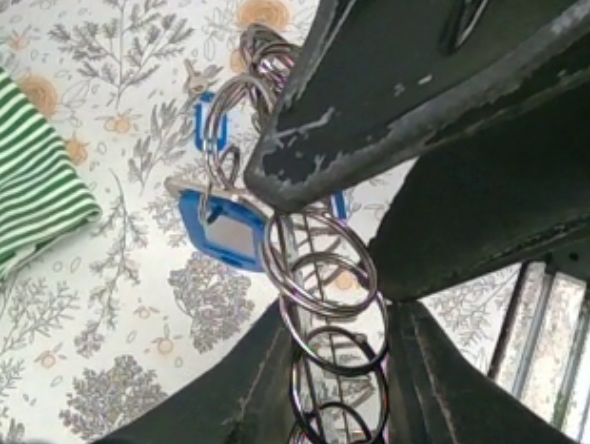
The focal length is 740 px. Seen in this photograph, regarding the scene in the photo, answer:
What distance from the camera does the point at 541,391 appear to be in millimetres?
460

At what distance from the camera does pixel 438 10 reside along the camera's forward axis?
0.104 meters

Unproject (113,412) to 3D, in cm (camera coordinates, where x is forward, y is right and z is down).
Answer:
(46.1, -11.0, 11.6)

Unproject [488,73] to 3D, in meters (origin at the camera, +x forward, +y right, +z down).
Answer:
(0.096, 0.025, -0.020)

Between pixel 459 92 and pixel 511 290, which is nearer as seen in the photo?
pixel 459 92

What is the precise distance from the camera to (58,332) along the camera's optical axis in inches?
18.92

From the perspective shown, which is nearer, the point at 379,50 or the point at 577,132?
the point at 379,50

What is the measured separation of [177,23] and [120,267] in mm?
197

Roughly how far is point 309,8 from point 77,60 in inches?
7.02

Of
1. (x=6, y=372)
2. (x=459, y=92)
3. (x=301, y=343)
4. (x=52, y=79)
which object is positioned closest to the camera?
(x=459, y=92)

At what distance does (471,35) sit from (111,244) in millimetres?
431

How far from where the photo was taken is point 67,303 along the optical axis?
488mm

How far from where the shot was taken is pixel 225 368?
103mm

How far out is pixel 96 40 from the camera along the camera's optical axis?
0.567 m

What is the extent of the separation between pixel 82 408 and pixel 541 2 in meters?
0.425

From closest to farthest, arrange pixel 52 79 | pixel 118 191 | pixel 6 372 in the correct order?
1. pixel 6 372
2. pixel 118 191
3. pixel 52 79

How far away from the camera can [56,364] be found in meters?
0.473

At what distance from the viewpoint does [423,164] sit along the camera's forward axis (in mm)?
150

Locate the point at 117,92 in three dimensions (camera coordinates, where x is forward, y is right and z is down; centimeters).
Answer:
(54.8, -12.8, -9.4)

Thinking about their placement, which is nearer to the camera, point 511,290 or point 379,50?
point 379,50

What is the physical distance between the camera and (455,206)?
14.3cm

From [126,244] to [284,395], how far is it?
0.424 meters

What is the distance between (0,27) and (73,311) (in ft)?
0.767
